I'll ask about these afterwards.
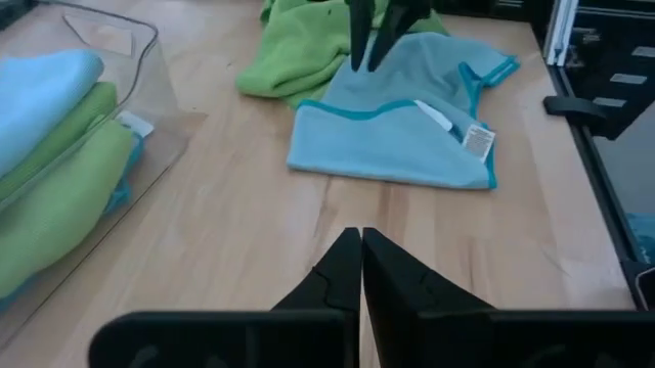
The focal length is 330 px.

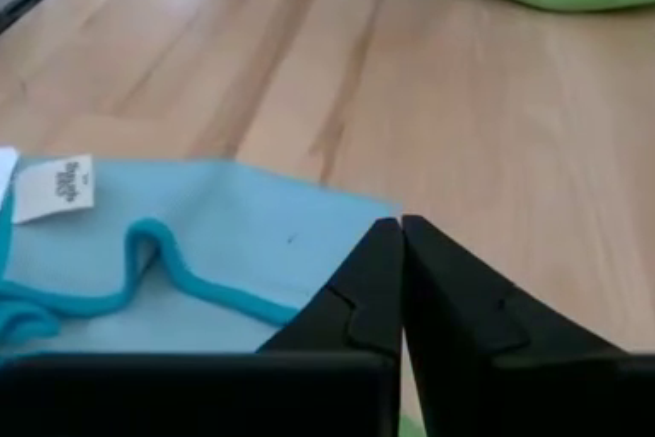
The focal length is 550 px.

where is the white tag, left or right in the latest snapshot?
left
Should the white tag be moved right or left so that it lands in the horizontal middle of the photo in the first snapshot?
left
